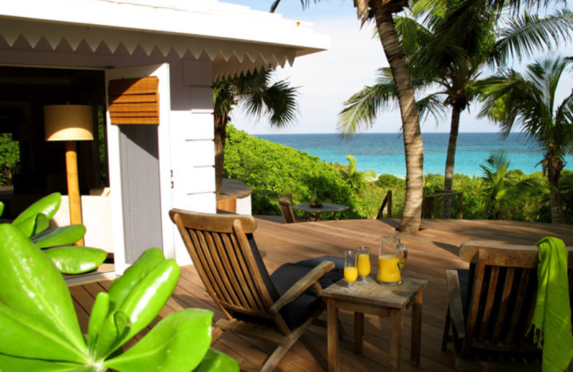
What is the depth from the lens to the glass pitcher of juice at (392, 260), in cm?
278.7
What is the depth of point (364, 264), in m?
2.787
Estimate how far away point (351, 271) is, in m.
2.713
